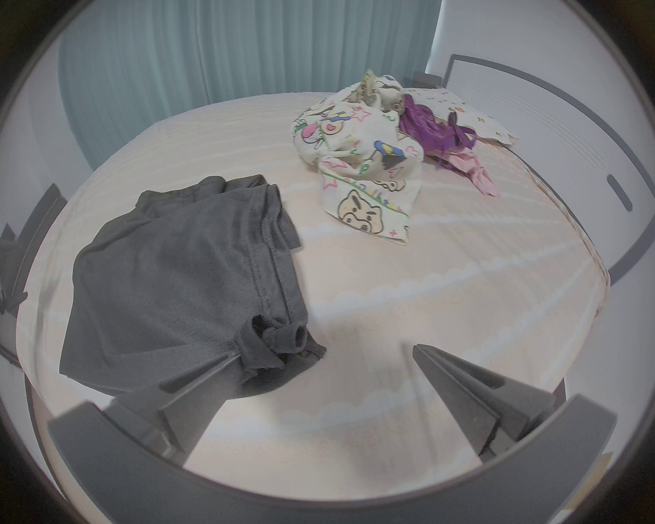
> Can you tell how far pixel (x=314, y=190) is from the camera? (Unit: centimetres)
around 21.0 centimeters
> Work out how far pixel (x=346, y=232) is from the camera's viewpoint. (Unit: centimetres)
around 17.6 centimeters
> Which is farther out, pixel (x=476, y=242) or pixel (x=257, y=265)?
pixel (x=476, y=242)
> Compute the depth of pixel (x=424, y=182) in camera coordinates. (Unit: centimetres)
around 24.5 centimeters
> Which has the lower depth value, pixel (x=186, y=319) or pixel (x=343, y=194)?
pixel (x=186, y=319)
